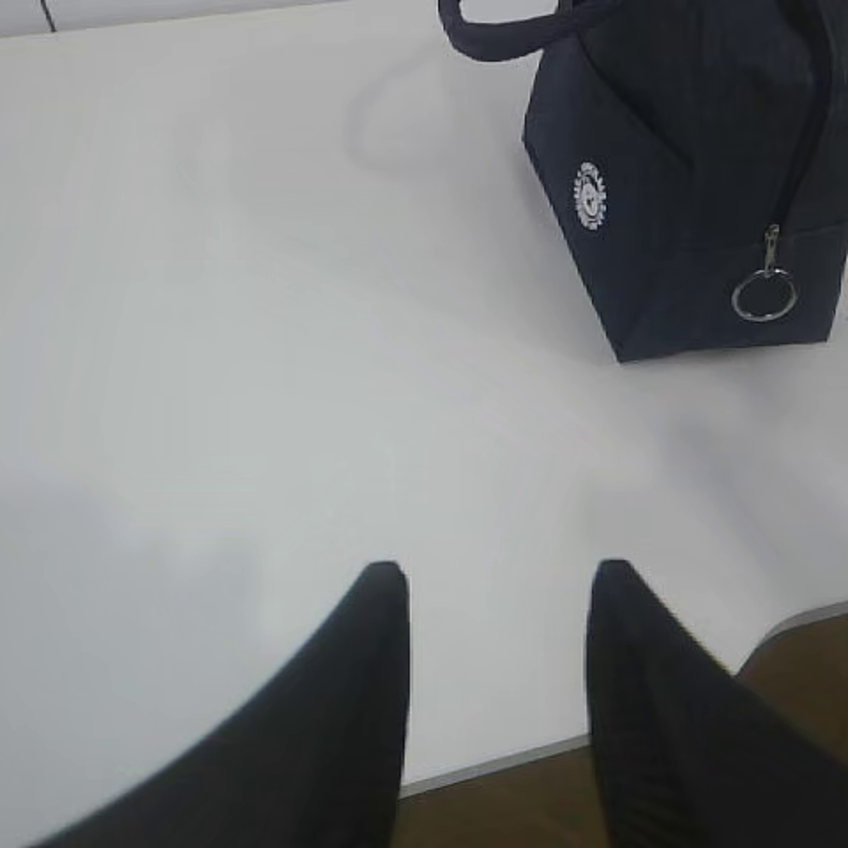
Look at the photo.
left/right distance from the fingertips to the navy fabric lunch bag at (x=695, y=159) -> right by 8.0 centimeters
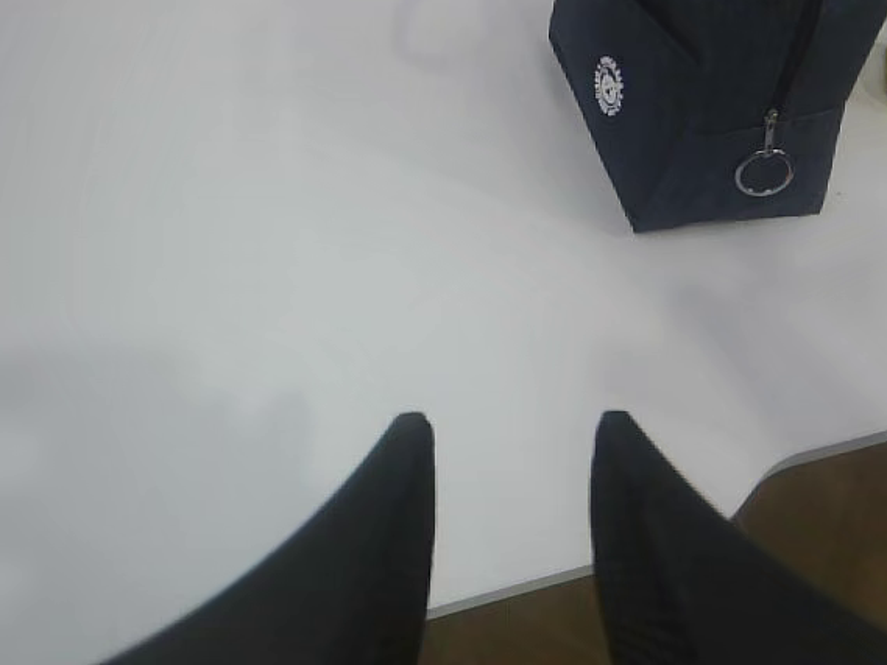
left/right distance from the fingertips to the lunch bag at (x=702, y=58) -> right by 8.7 centimeters
